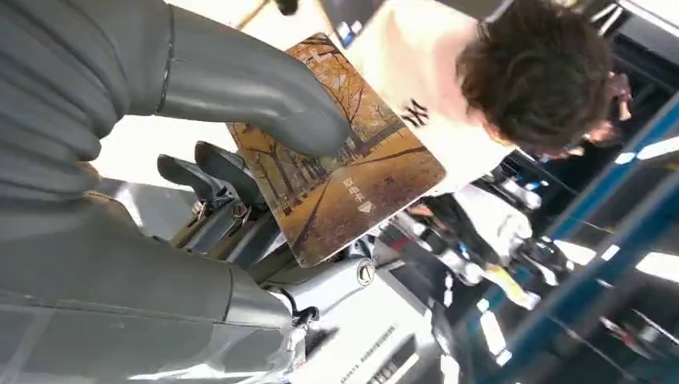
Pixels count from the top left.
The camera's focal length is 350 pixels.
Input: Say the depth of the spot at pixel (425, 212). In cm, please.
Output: 226.2 centimetres.
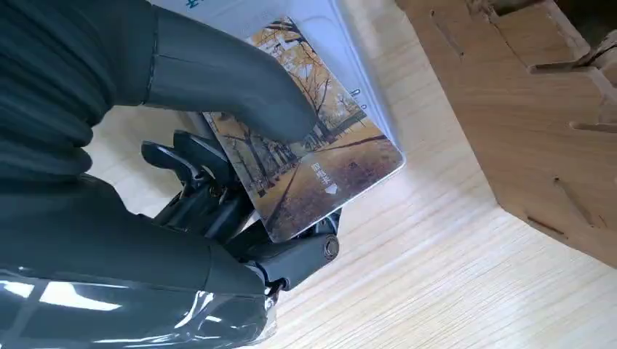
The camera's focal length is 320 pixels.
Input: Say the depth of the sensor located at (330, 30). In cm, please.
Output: 18.7 centimetres.
